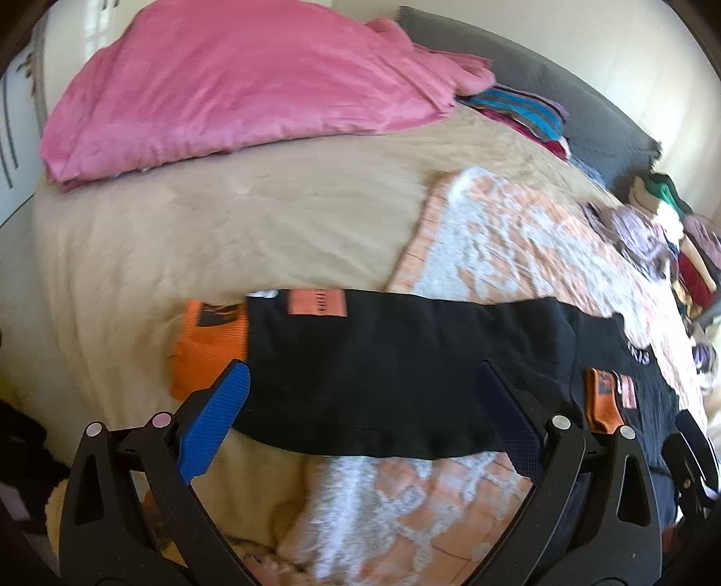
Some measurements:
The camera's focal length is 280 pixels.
**For the log: distance between point 417,94 and point 549,152 (cm)?**
109.8

**which of point 417,94 and point 248,172 does the camera see from farther away**
point 417,94

**Which is nearer in depth, point 206,490 or point 485,109?**
point 206,490

